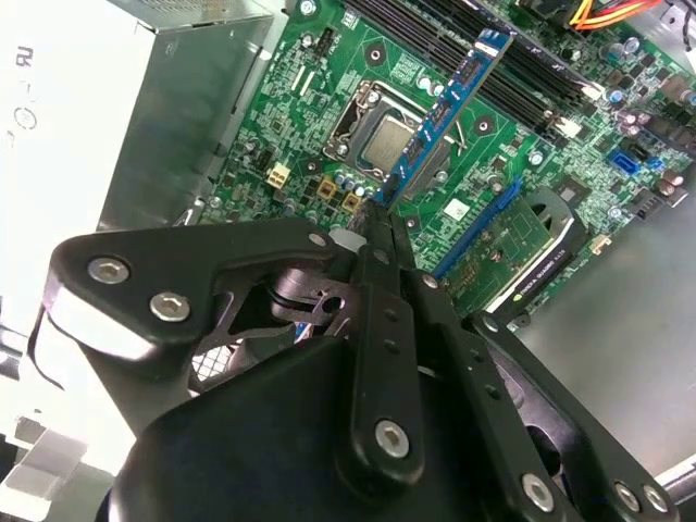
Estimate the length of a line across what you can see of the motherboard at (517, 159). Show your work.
Actual size ≈ 25.2 cm
Edges: (267, 70), (658, 210)
Apparent size = √((658 - 267)² + (210 - 70)²) = 415 px
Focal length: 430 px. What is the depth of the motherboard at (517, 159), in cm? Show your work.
Depth = focal length × actual size / apparent size = 430 × 25.2 / 415 = 26.1 cm
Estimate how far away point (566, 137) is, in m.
0.237
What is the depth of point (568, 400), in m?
0.105
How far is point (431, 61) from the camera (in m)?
0.237
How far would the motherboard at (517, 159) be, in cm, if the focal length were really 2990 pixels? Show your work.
Depth = focal length × actual size / apparent size = 2990 × 25.2 / 415 = 181.6 cm
